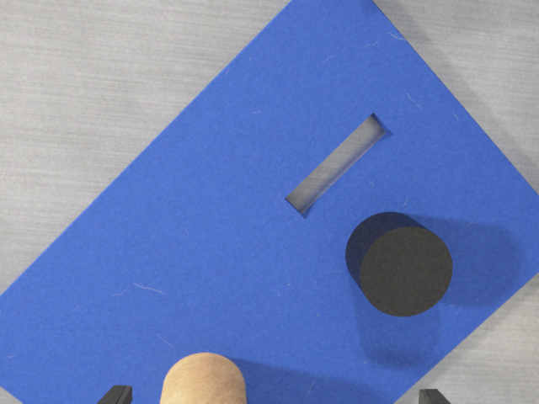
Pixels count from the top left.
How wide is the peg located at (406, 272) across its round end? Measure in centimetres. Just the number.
3.4

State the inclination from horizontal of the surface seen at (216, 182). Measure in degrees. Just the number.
0

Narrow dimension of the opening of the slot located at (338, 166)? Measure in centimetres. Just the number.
1.2

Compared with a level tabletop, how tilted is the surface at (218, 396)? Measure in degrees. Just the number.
90

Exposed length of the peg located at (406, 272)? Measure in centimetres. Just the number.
2.3

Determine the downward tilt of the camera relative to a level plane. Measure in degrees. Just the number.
77

